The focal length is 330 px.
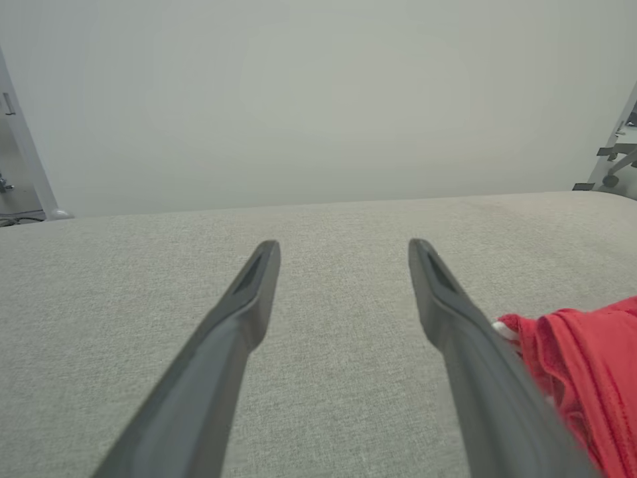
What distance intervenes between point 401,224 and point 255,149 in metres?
0.327

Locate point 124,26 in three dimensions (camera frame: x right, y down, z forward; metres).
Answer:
(-0.283, -0.310, 0.461)

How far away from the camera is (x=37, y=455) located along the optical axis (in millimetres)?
164

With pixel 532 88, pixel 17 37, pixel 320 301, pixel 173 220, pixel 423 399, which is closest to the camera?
pixel 423 399

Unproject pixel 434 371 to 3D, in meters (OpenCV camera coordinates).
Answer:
(0.076, 0.087, 0.210)

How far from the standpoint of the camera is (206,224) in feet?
1.168

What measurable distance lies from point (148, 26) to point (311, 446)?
57.0 centimetres

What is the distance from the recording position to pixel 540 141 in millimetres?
655

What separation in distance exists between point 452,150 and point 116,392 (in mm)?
648

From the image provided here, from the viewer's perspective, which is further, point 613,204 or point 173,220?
point 613,204

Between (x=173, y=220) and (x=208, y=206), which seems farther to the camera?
(x=208, y=206)

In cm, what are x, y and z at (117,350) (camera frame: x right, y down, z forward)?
(-13.1, 7.3, 21.6)

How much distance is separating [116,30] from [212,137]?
7.75 inches

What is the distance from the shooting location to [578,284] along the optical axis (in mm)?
286

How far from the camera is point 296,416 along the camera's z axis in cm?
18.5

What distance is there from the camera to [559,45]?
562 millimetres

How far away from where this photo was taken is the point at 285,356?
21.7cm

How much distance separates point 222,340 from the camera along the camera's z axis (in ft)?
0.246

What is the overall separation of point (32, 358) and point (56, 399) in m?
0.043

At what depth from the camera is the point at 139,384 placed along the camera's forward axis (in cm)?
19.9

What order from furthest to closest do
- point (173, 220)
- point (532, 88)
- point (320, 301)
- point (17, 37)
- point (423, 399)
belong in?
point (532, 88) > point (17, 37) > point (173, 220) > point (320, 301) > point (423, 399)

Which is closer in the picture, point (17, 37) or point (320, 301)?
point (320, 301)

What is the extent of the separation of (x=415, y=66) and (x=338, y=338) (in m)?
0.513
